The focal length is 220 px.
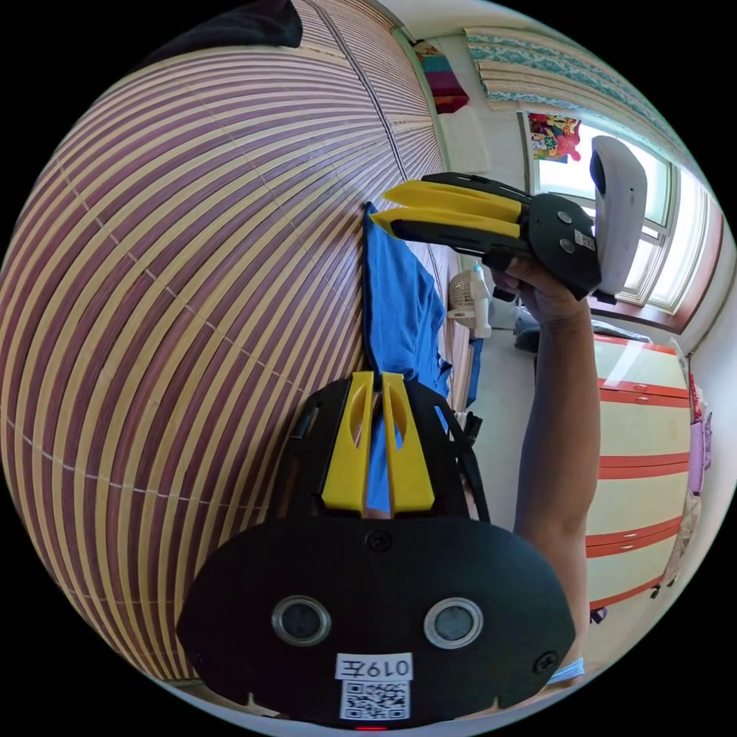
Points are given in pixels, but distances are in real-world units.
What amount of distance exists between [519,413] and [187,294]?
10.444ft

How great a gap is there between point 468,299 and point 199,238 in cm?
138.6

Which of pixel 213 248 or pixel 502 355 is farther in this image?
pixel 502 355

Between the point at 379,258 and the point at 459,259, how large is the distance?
1.874 metres

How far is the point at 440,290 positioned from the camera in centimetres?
75.8

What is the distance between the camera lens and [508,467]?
227.6 cm

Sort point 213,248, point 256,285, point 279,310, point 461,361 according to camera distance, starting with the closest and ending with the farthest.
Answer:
point 213,248
point 256,285
point 279,310
point 461,361

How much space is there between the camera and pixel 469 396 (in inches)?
102.96

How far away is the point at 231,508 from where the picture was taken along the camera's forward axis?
0.451ft

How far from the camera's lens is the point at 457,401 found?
6.981 feet

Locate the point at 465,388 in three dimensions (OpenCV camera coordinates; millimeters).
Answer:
(1185, 176, 2585)

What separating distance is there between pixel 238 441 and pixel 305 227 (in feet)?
0.687

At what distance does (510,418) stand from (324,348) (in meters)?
2.992

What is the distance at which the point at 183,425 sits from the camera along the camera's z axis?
0.108 m

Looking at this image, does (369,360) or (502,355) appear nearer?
(369,360)

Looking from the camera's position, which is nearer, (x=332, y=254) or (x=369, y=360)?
(x=332, y=254)

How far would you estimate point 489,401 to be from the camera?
267.8cm

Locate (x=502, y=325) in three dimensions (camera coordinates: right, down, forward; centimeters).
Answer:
(199.4, -74.5, 291.3)

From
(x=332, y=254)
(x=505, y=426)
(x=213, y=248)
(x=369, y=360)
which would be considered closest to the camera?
(x=213, y=248)

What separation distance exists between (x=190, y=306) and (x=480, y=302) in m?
1.338

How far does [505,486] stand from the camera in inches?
86.31

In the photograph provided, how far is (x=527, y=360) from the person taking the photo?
263.1 centimetres

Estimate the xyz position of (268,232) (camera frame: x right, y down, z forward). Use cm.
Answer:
(-8.7, -12.0, 14.8)
